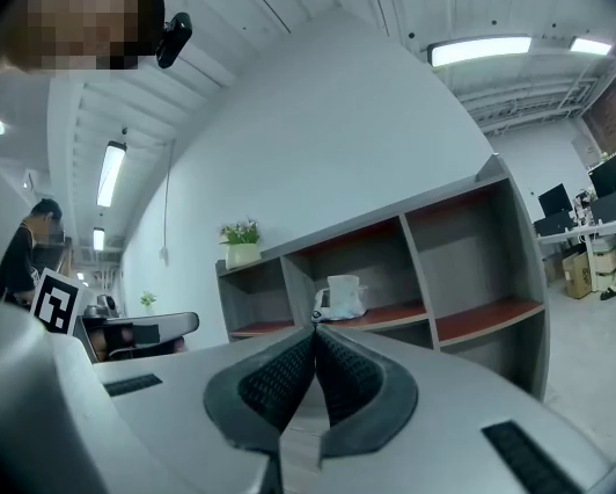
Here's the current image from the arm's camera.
Quick one: depth of the surface at (439, 318) in cm? Answer in JSON. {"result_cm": 37.0}
The surface at (255, 201) and the surface at (166, 242): which of them is farther from the lens? Answer in JSON. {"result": "surface at (166, 242)"}
How far into the scene is the surface at (426, 208), counting from the camera in cm? Answer in JSON. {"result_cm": 31.8}
Is the surface at (462, 281) in front of the surface at (398, 362), as seen from the camera? Answer in JSON. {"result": false}
How far is the surface at (278, 167) from me, looking through this camera in cm? Answer in JSON. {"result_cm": 66.4}
need distance the surface at (278, 167) to the surface at (426, 208)
Report lengths in cm. Answer in JSON. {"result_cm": 56.0}
